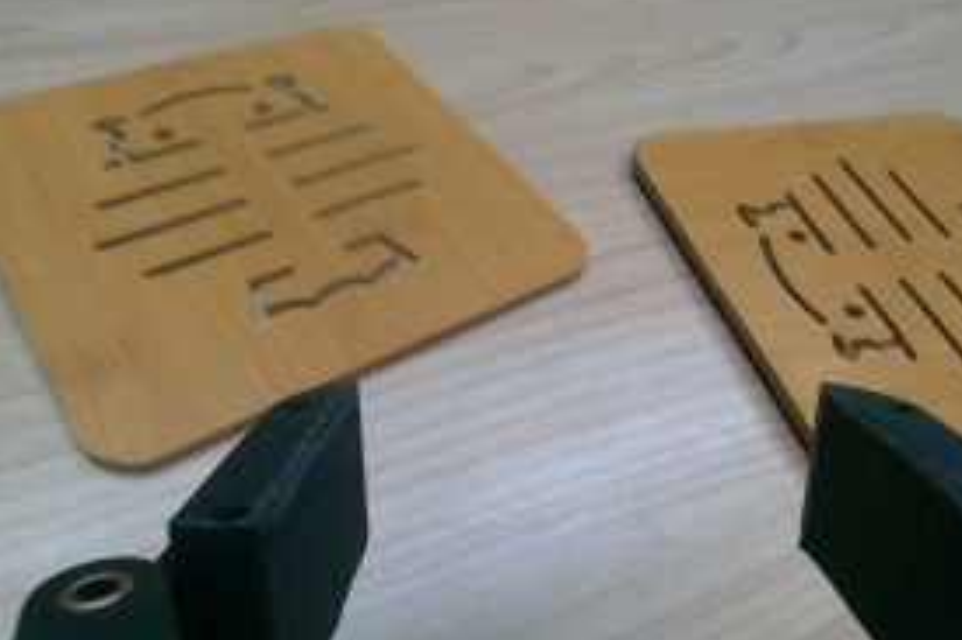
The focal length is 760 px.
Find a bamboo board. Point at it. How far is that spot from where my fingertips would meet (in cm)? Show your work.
Where the fingertips would meet: at (576, 446), depth ≈ 11.4 cm
Bamboo board: at (250, 215), depth ≈ 20.9 cm
Forward = object depth - fingertip depth = 20.9 - 11.4 = 9.5 cm
Right of the fingertips ≈ -8.2 cm
Down from the fingertips ≈ -5.7 cm
Straight-line distance = √(forward² + right² + down²) = √(9.5² + (-8.2)² + (-5.7)²) = 13.8 cm
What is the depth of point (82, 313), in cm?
18.0
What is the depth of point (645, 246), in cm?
22.7
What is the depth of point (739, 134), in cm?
25.7
